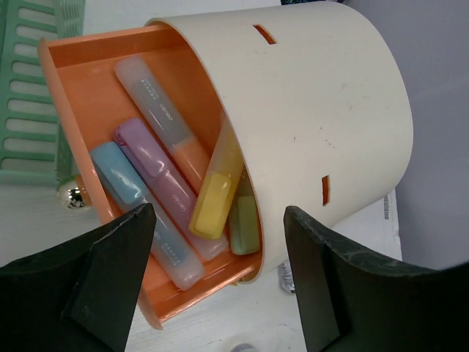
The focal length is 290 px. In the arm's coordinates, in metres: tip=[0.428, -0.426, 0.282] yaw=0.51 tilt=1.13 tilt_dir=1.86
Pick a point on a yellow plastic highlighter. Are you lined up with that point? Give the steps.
Yellow plastic highlighter: pixel (225, 166)
Spot straight below the gripper: (189, 216)
Gap right in the picture: about 0.019 m
Gap up in the picture: about 0.033 m
Picture right, in the arm's axes = (cos(yaw), sin(yaw)) = (cos(0.51), sin(0.51)) = (0.873, 0.488)
Picture up, in the arm's axes = (-sin(yaw), cos(yaw)) = (-0.488, 0.873)
Move = gap right * picture right + gap up * picture up = 0.019 * (0.873, 0.488) + 0.033 * (-0.488, 0.873) = (0.000, 0.038) m
Target = tip + move = (0.428, -0.426) + (0.000, 0.038) = (0.428, -0.388) m
Distance to move = sqrt(0.000^2 + 0.038^2) = 0.038 m
Lined up (within 0.02 m)? 0.038 >= 0.02, so no
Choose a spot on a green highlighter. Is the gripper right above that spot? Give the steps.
Green highlighter: pixel (243, 221)
Spot straight below the gripper: (189, 216)
Gap right in the picture: about 0.043 m
Gap up in the picture: about -0.003 m
Picture right, in the arm's axes = (cos(yaw), sin(yaw)) = (cos(0.51), sin(0.51)) = (0.873, 0.488)
Picture up, in the arm's axes = (-sin(yaw), cos(yaw)) = (-0.488, 0.873)
Move = gap right * picture right + gap up * picture up = 0.043 * (0.873, 0.488) + (-0.003) * (-0.488, 0.873) = (0.039, 0.018) m
Target = tip + move = (0.428, -0.426) + (0.039, 0.018) = (0.467, -0.408) m
Distance to move = sqrt(0.039^2 + 0.018^2) = 0.043 m
Lined up (within 0.02 m)? 0.043 >= 0.02, so no
